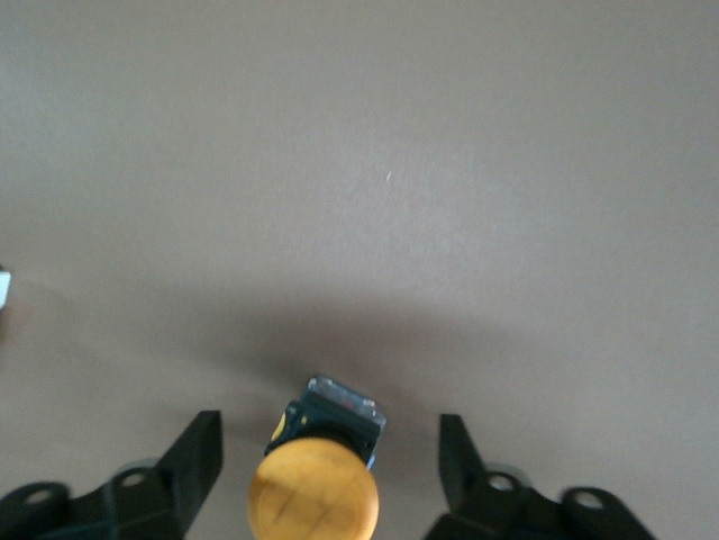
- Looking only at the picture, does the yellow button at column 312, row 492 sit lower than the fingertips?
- Yes.
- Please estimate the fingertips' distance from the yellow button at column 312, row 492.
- The fingertips are 4.1cm from the yellow button at column 312, row 492.
